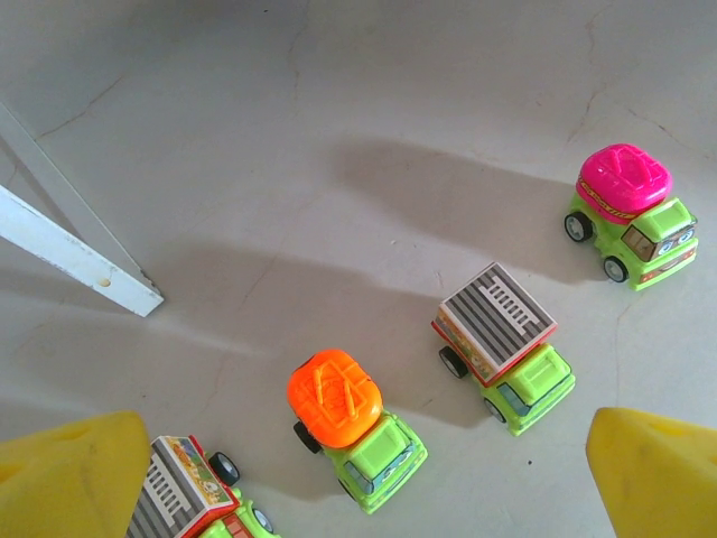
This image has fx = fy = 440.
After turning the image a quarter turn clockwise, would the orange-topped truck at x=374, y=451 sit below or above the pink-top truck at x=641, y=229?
above
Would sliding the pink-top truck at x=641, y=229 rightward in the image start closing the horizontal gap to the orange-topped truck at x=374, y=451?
no
